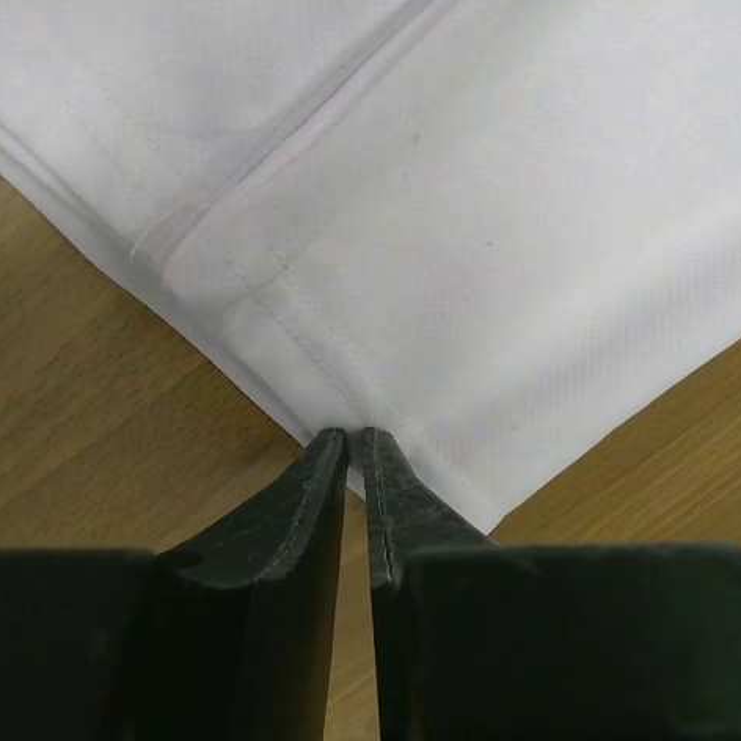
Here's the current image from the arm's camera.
The TCP must translate sideways to align with the white cloth at <459, 219>, by 0.9 inches right.
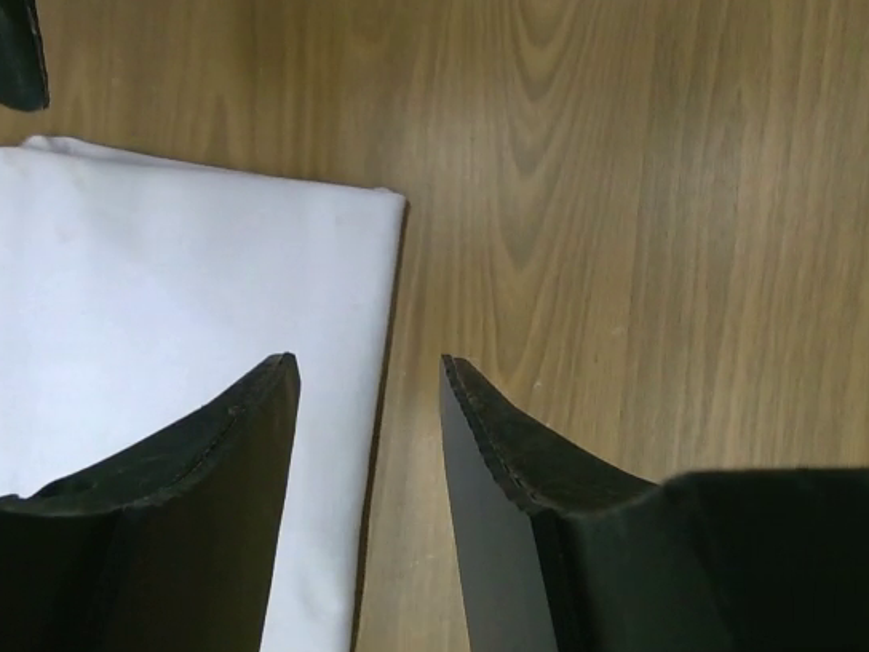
The TCP must translate sideways to align with the white cloth at <122, 282>, by 4.2 inches left.
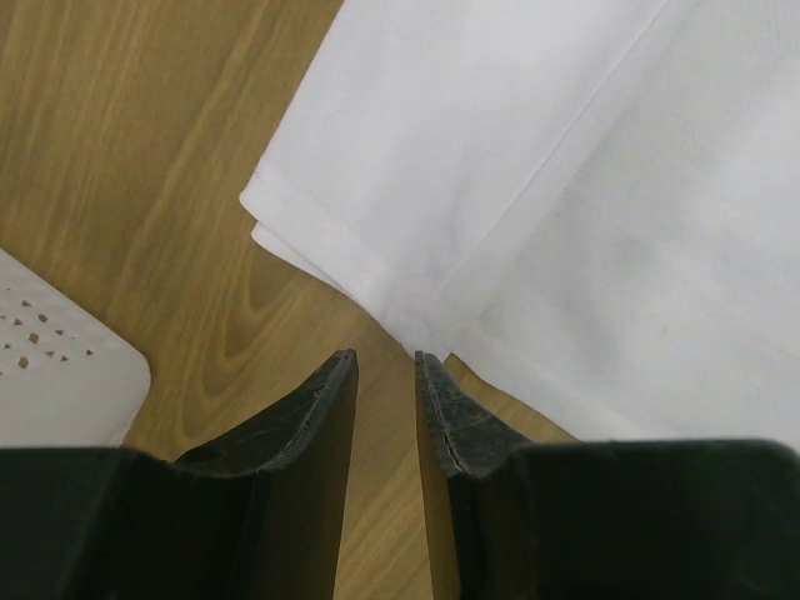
The TCP must translate sideways to align with the white cloth at <631, 306>, by 3.5 inches right.
